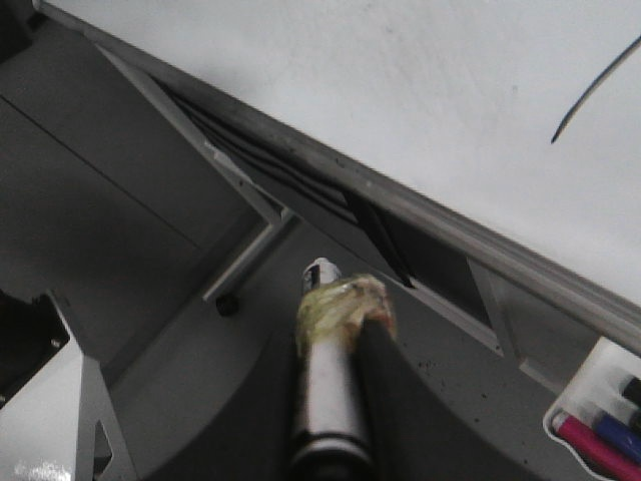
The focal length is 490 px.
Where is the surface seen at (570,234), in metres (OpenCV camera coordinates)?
(0.105, 0.002, 0.210)

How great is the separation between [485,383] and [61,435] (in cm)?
82.5

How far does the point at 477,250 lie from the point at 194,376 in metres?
1.26

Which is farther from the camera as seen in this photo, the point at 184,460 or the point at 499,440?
the point at 499,440

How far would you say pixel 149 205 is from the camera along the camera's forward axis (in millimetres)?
1222

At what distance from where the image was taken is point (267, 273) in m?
1.43

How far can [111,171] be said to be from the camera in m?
1.12

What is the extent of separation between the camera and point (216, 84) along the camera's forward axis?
40.0 centimetres

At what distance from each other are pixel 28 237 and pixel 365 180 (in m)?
1.06

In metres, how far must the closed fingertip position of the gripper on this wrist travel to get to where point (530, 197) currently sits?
0.14

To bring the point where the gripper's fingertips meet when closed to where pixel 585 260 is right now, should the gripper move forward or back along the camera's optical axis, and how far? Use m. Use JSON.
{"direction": "forward", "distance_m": 0.091}

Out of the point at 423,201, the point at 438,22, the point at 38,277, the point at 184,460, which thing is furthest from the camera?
the point at 38,277

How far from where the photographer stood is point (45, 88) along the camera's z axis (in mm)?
960

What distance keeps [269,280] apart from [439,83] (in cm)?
121.1

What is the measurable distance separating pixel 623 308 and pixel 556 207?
0.157 ft

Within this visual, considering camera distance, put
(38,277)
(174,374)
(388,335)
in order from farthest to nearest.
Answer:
(174,374) → (38,277) → (388,335)

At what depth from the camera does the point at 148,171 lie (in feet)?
3.83

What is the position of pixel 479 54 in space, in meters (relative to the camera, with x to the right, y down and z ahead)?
(0.069, -0.078, 0.219)

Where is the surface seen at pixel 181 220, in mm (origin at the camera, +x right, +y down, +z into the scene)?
(-376, -24, 1293)

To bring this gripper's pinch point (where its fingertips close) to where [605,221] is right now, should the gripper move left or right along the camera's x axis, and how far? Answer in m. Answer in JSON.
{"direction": "right", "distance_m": 0.112}

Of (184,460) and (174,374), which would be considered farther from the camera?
(174,374)

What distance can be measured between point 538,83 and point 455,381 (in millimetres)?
946

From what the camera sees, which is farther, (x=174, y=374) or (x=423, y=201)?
(x=174, y=374)

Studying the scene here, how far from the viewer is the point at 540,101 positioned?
20.4 centimetres

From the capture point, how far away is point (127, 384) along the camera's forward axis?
143.1 cm

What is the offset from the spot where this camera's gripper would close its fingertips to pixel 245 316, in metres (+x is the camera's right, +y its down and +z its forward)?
(-0.223, 0.211, 1.268)

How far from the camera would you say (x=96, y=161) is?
109.0 centimetres
